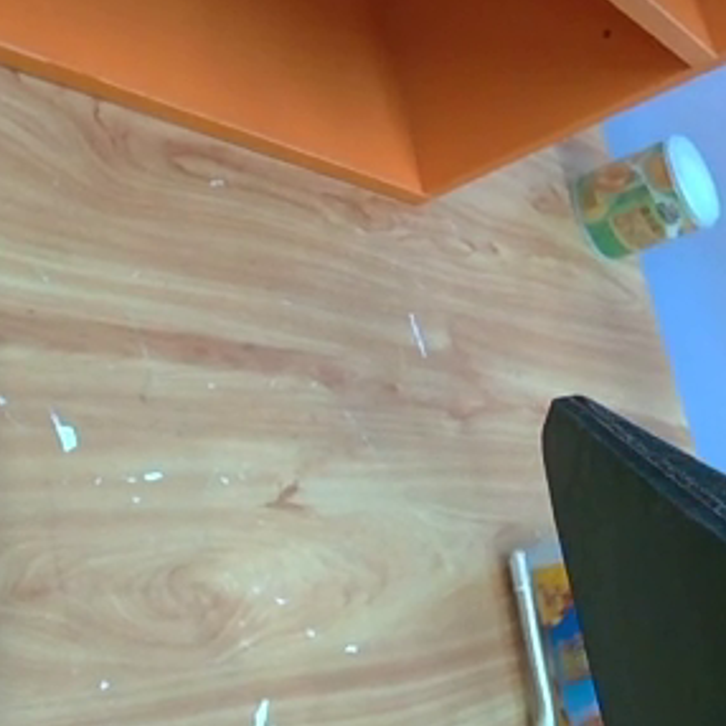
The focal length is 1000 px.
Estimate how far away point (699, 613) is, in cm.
9.4
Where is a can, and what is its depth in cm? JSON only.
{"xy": [640, 199], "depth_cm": 75.8}
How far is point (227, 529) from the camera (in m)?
0.40
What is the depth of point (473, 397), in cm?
57.5
